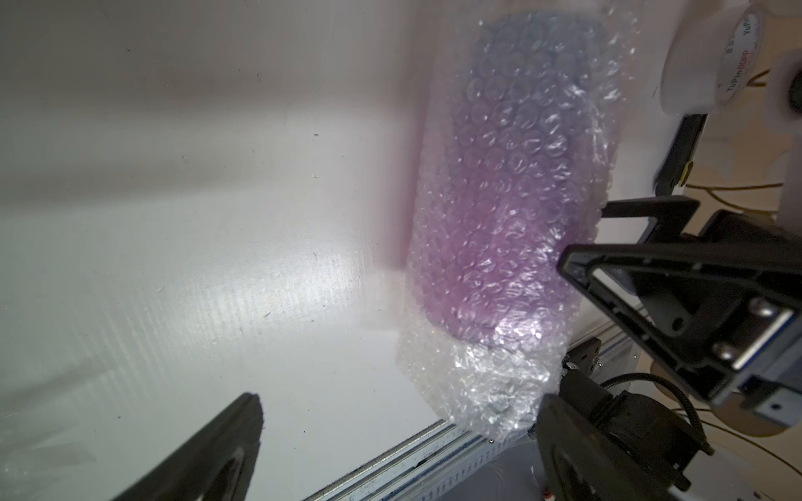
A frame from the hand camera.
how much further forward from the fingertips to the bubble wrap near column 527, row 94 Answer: 9.6 cm.
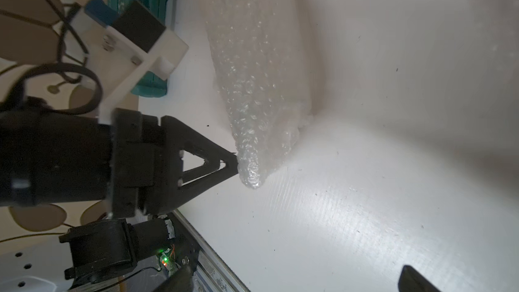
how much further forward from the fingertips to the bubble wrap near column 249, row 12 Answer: 12.3 cm.
